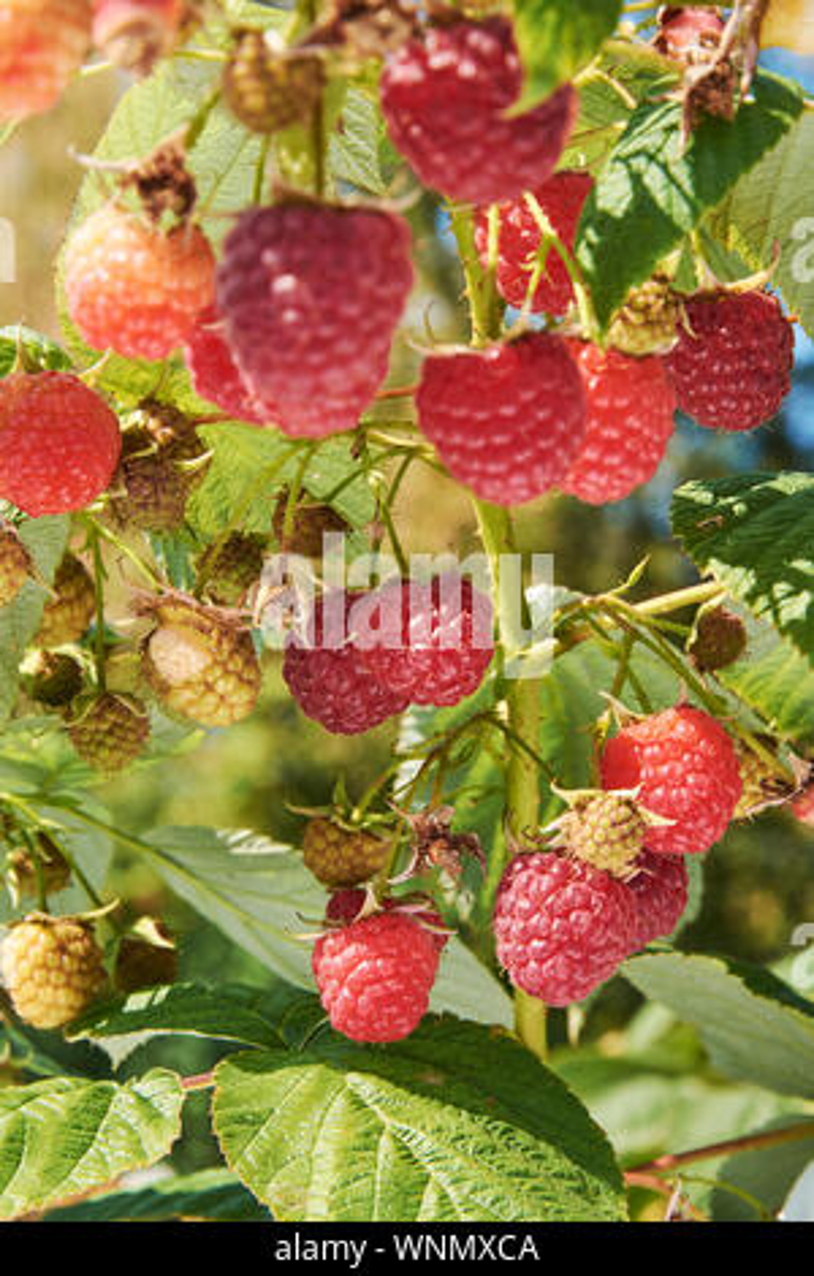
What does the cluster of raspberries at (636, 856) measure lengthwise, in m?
0.040 meters
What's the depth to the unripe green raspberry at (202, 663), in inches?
11.4 inches
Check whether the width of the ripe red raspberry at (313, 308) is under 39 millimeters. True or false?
true
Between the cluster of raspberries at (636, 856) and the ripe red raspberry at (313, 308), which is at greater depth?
the cluster of raspberries
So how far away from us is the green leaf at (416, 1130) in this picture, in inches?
11.4 inches
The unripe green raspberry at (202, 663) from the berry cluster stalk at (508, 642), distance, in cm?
3.9 centimeters
